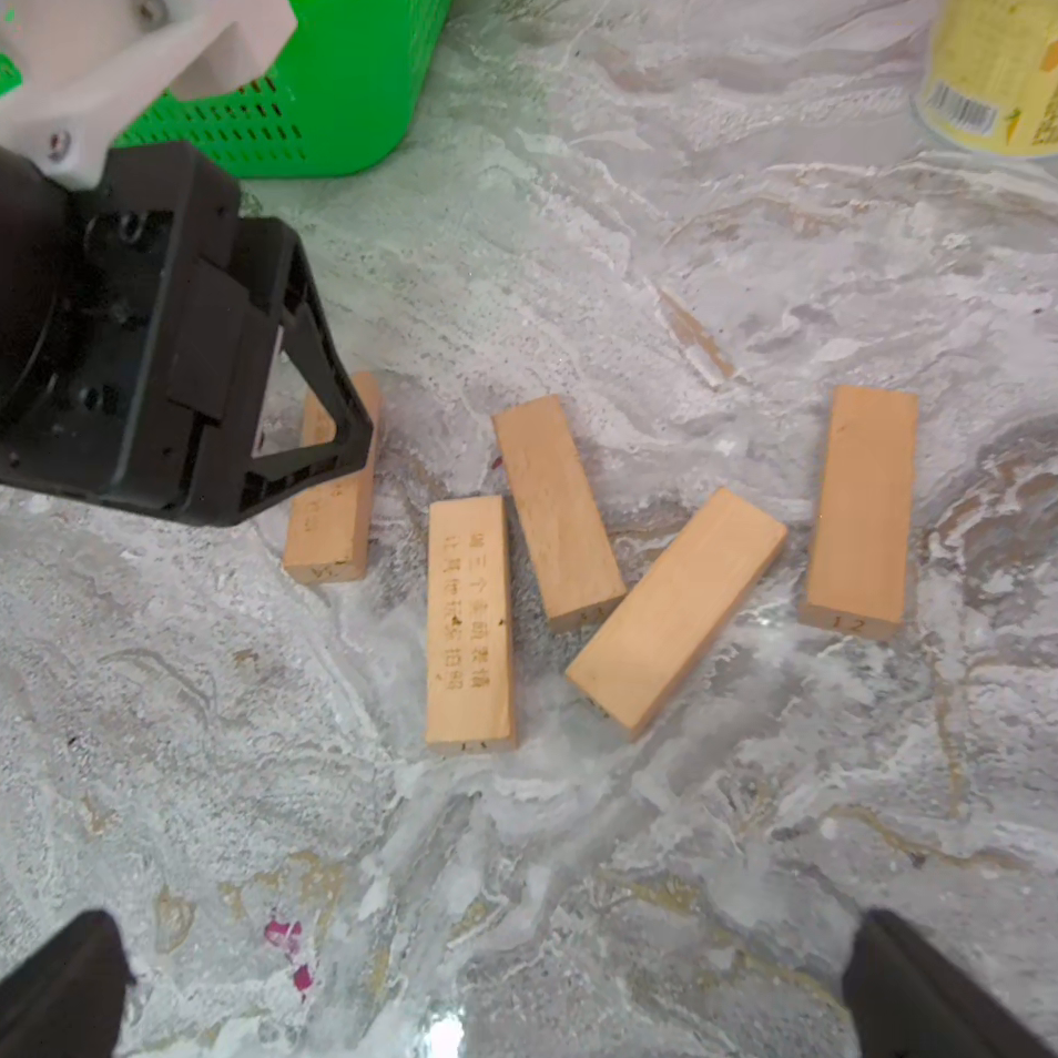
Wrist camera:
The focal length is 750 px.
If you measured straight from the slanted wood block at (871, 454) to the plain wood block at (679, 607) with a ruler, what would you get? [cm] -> 7.5 centimeters
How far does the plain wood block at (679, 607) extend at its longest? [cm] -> 7.5 centimeters
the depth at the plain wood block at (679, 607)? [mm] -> 217 millimeters
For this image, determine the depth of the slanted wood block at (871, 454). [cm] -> 22.8 centimeters
